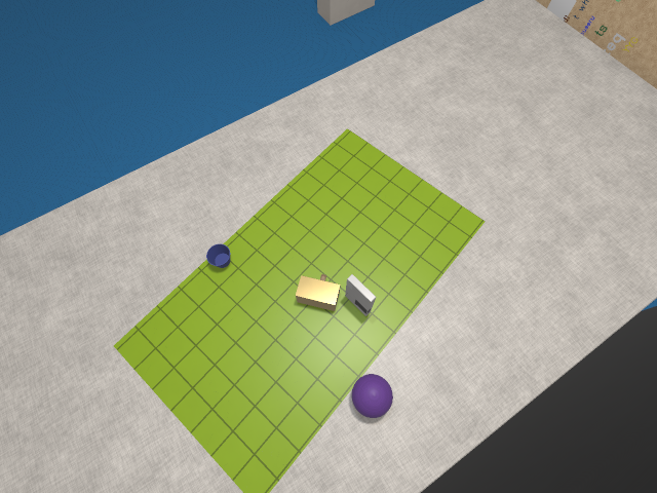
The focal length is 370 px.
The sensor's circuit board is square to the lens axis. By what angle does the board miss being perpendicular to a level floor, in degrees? 66
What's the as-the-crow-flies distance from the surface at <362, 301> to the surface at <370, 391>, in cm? 14.4
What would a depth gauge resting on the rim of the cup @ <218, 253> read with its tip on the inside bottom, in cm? 2.9
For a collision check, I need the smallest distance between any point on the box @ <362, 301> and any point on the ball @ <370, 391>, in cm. 10.4
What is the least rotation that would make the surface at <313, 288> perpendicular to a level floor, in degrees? 90
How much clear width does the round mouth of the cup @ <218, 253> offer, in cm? 4.3
